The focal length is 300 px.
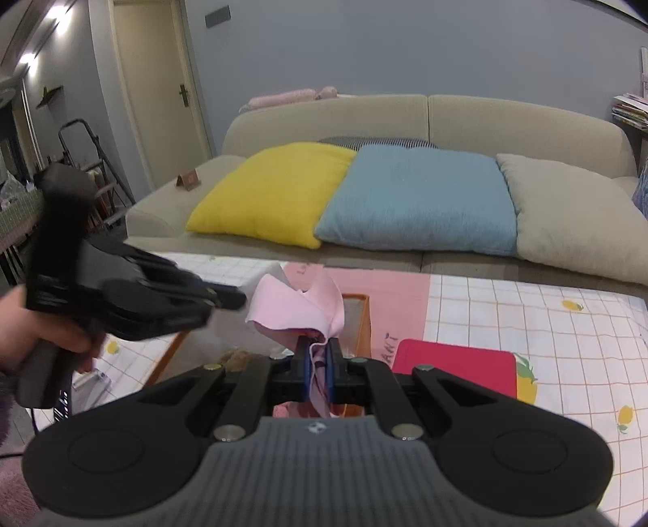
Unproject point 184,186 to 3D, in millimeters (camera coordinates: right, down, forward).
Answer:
(-502, -324, 1023)

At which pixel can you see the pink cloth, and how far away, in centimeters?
(300, 308), 13.8 centimeters

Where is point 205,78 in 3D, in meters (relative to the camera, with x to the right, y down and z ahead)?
(-0.651, -1.118, 1.391)

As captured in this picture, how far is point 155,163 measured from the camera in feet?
7.459

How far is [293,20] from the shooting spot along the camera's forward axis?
1.069 meters

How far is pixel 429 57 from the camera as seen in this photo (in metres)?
0.993

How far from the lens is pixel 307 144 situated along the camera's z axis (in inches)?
35.66

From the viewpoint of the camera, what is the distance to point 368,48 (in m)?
1.064

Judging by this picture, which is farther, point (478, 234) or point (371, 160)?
point (371, 160)

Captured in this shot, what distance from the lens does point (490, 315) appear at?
16.57 inches

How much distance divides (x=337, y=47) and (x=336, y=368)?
1464mm

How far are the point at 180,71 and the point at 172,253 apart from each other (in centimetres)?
262.7

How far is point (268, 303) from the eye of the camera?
140 millimetres

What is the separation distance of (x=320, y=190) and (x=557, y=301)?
21.97 inches

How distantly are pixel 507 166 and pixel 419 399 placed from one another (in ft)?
2.537

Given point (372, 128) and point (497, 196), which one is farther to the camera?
point (372, 128)

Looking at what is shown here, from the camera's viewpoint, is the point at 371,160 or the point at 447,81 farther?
the point at 447,81

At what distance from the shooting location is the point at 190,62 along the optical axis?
2254mm

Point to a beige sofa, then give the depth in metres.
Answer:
[425, 118], 1.019 metres
